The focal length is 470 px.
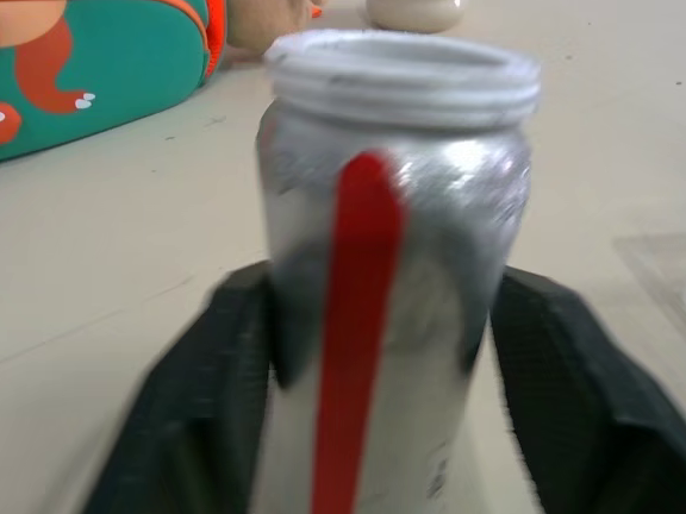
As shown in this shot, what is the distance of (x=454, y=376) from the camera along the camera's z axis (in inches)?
3.24

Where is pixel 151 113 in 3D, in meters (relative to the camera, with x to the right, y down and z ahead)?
(-0.128, -0.097, 0.314)

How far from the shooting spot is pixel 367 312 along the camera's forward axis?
6.9cm

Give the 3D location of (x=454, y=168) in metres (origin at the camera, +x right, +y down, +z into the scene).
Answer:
(0.015, -0.012, 0.064)

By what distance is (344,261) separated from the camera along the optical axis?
67 mm

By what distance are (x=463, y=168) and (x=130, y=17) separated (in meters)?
0.283

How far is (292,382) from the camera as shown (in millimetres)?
83

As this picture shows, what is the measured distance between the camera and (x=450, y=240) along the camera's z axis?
6.5 cm

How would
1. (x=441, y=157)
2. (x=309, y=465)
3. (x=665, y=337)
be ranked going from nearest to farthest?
1. (x=441, y=157)
2. (x=309, y=465)
3. (x=665, y=337)

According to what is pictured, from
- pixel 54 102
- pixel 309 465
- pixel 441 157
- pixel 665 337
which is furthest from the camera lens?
pixel 54 102

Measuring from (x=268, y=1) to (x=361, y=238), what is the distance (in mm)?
357

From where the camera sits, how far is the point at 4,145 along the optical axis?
0.866 ft

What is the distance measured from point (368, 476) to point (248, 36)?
0.365 m

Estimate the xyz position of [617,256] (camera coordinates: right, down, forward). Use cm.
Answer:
(11.7, 0.0, 19.7)

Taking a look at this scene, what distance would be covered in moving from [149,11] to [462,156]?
0.284 meters

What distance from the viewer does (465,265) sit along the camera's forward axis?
0.069m

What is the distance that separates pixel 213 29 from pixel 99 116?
0.103m

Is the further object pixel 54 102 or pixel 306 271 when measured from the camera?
pixel 54 102

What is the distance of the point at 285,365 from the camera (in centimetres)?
8.3

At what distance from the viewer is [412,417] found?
0.081 meters

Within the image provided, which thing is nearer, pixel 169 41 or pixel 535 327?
pixel 535 327

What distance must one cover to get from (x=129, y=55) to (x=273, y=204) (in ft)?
0.865

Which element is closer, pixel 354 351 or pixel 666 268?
pixel 354 351
